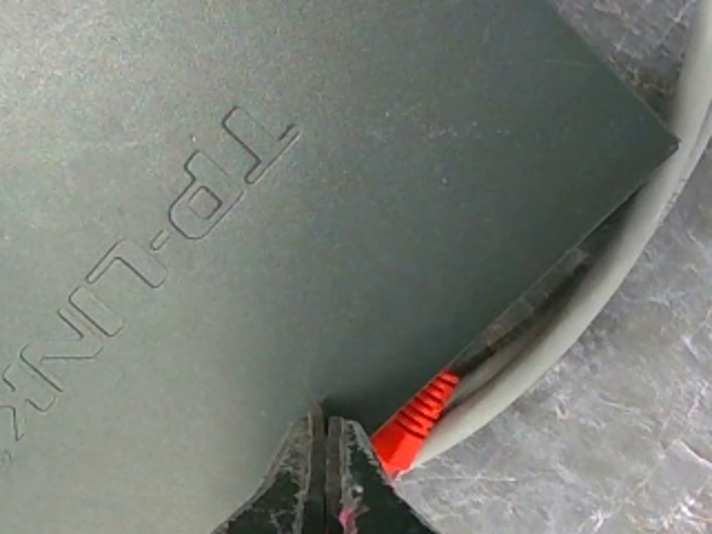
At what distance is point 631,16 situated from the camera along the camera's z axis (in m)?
0.164

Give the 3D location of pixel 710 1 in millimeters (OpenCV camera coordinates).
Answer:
(65, -48, 161)

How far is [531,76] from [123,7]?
63mm

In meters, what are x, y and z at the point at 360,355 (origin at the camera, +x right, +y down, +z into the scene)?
(0.001, 0.015, 0.147)

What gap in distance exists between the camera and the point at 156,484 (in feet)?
0.504

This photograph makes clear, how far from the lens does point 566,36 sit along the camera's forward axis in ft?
0.438

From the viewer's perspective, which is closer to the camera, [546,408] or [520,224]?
[520,224]

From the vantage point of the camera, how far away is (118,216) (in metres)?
0.143

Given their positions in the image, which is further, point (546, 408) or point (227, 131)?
point (546, 408)

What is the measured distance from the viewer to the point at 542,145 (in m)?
0.137

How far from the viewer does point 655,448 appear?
0.187m

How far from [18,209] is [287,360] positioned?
2.00 inches

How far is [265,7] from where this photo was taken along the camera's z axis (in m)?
0.134

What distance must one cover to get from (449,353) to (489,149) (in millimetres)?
34

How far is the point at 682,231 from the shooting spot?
0.572ft

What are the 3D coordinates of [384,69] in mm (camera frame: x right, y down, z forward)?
(4, -30, 136)

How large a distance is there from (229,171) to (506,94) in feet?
0.148

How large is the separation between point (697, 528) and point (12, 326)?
0.151 metres

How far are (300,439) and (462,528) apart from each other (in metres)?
0.075

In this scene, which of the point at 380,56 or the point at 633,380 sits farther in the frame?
the point at 633,380

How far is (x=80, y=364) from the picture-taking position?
0.488ft
